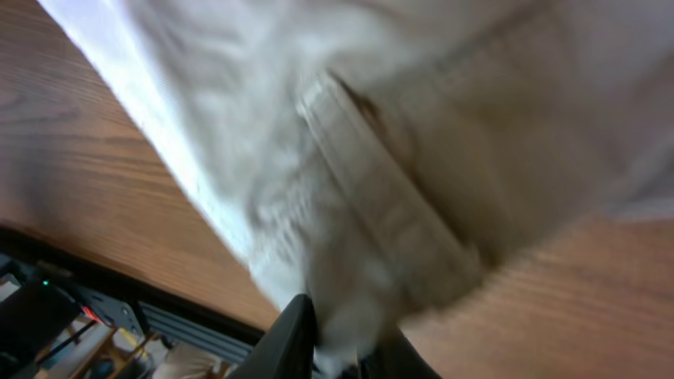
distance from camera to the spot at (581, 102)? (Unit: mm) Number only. 136
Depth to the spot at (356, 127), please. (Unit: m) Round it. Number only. 0.16
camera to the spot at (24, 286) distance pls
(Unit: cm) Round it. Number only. 35
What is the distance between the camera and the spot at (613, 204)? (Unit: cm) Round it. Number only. 15
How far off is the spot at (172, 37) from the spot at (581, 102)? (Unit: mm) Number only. 196
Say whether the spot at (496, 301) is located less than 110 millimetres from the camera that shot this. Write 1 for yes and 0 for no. 0
